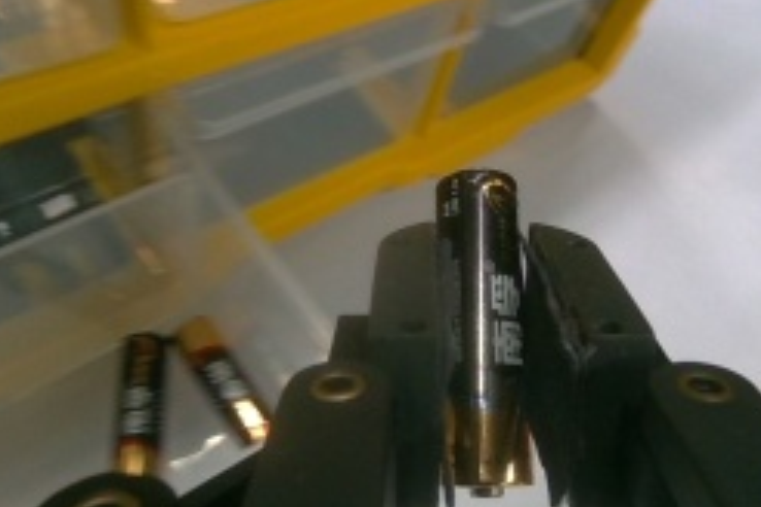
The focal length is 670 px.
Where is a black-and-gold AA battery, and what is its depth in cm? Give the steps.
Location: (477, 190)
Opposite edges: (475, 171), (492, 492)
Span in the image = √((492 − 475)² + (492 − 171)²) = 321 px
Real span ≈ 4.3 cm
Distance = focal length × real span / span in the image = 670 × 4.3 / 321 = 9.0 cm
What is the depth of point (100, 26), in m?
0.15
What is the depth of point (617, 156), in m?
0.36
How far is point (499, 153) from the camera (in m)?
0.34
